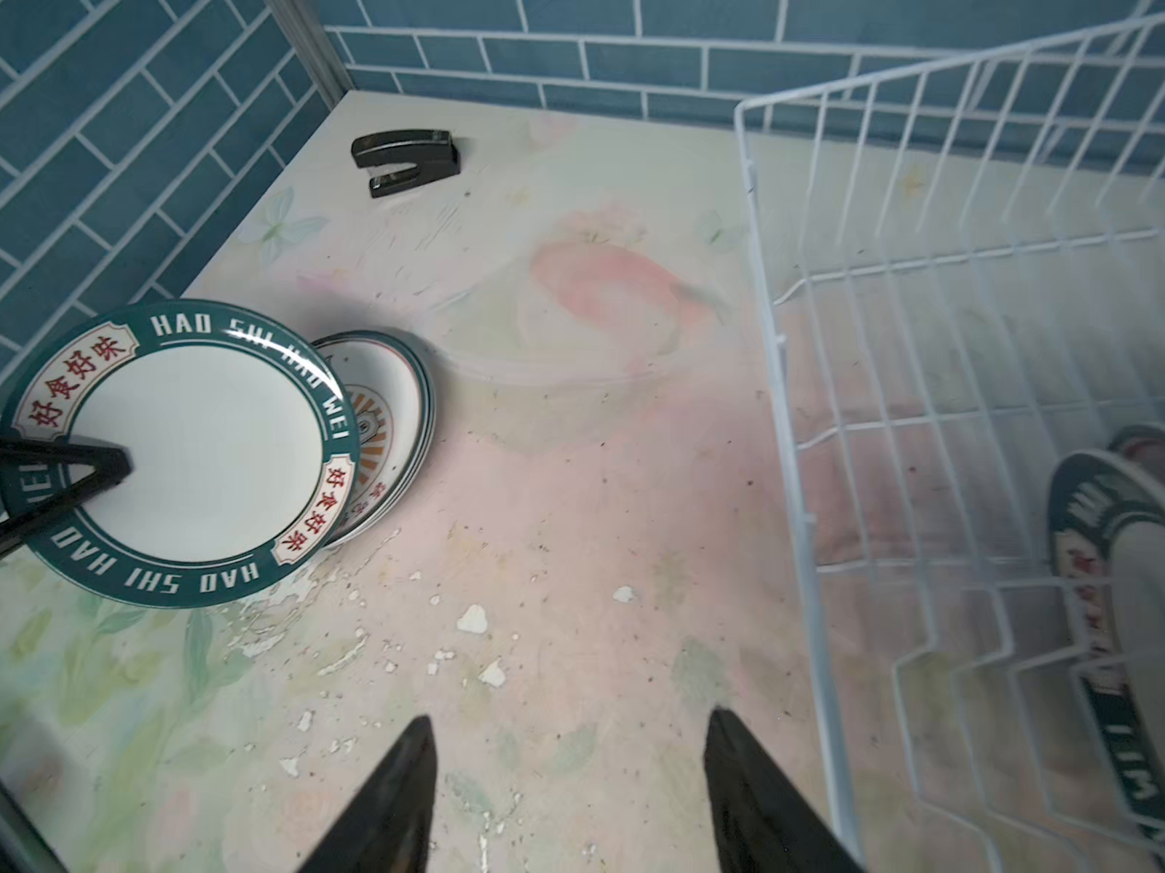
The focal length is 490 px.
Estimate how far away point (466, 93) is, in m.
0.60
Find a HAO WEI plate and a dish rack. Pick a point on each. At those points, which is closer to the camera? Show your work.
HAO WEI plate: at (191, 383), depth: about 30.6 cm
Dish rack: at (1001, 204), depth: about 36.2 cm
Comparison: 30.6 < 36.2
Closer to the camera: HAO WEI plate
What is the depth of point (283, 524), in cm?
32.1
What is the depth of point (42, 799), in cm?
34.5
